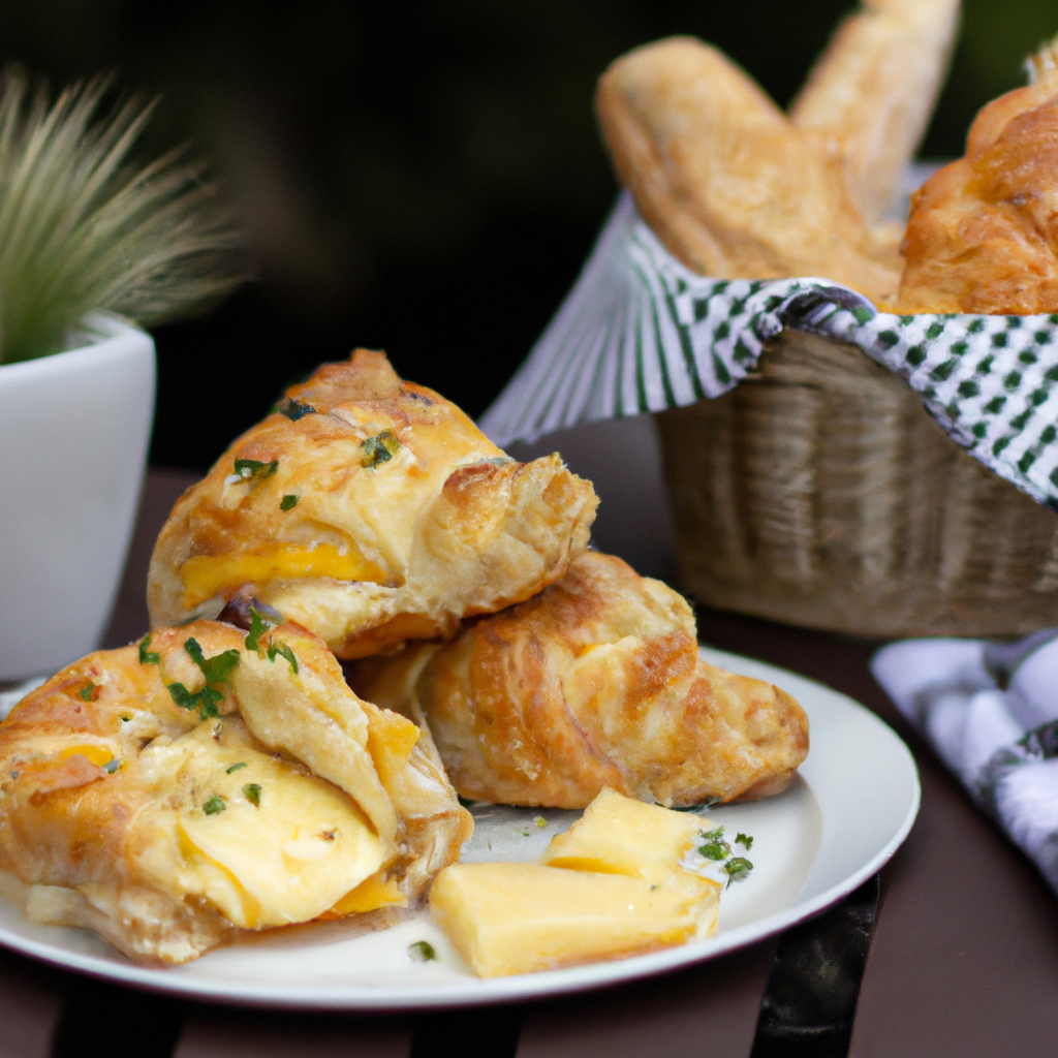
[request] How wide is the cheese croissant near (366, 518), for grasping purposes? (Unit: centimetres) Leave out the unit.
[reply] 7.4
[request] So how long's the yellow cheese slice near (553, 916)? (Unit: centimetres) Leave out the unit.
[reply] 5.7
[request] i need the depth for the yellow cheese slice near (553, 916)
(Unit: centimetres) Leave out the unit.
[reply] 40.2
